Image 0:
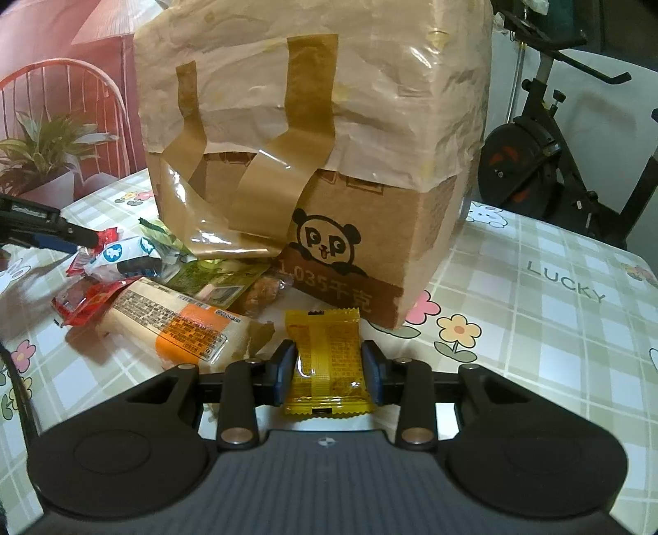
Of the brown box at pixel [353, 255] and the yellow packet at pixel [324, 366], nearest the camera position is the yellow packet.
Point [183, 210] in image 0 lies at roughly one hundred fifty-six millimetres from the camera.
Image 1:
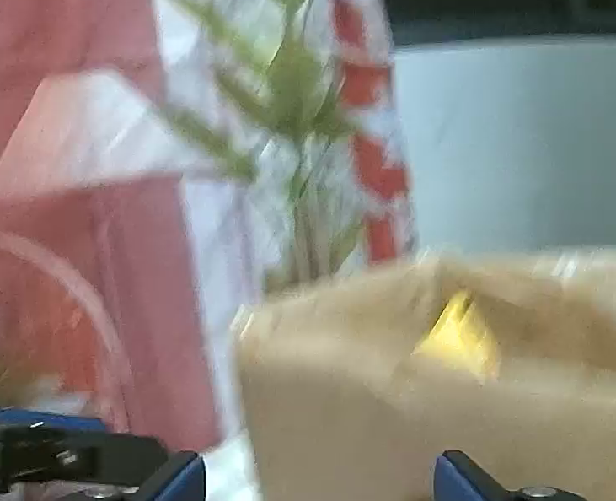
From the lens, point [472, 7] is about one thousand three hundred forty-seven millimetres away.
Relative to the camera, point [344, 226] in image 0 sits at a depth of one hundred sixty-two millimetres.
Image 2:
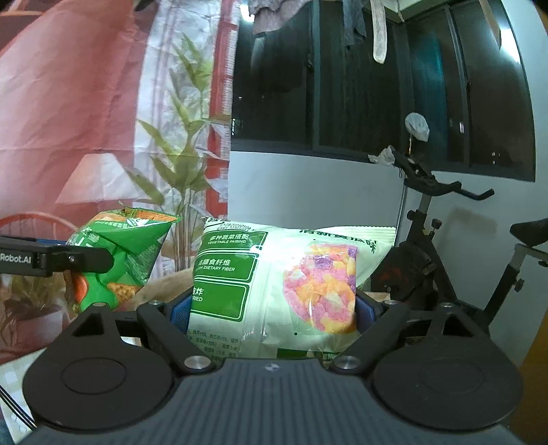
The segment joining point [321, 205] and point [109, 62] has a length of one thousand one hundred seventy-five millimetres.
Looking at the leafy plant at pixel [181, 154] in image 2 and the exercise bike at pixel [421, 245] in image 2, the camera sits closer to the leafy plant.
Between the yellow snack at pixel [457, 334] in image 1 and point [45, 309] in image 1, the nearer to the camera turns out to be the yellow snack at pixel [457, 334] in image 1.
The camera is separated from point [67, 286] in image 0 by two hundred twenty millimetres.
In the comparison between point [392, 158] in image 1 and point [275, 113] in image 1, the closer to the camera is point [275, 113] in image 1.
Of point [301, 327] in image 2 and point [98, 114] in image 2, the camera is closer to point [301, 327] in image 2.
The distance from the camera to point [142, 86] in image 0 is two hundred nine millimetres.
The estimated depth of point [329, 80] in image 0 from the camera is one hundred twenty millimetres.
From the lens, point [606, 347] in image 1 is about three hundred forty-four millimetres away.
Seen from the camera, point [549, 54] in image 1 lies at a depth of one thousand one hundred ninety-six millimetres.
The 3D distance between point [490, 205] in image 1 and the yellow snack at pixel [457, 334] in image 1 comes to nine hundred nine millimetres.
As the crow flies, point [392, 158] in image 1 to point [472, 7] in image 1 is six hundred sixty-nine millimetres.
